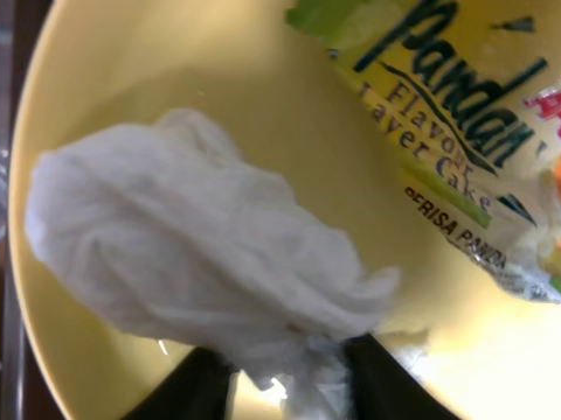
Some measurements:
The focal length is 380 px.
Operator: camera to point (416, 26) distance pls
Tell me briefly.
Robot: 7.4 cm from the camera.
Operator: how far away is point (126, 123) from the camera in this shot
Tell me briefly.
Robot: The depth is 7.4 cm.
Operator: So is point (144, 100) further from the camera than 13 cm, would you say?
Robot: Nope
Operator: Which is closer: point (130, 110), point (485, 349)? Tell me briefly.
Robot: That's point (130, 110).
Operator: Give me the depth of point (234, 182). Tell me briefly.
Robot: 7.8 cm or so.
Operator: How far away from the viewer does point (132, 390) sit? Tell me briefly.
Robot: I'd estimate 9.2 cm.
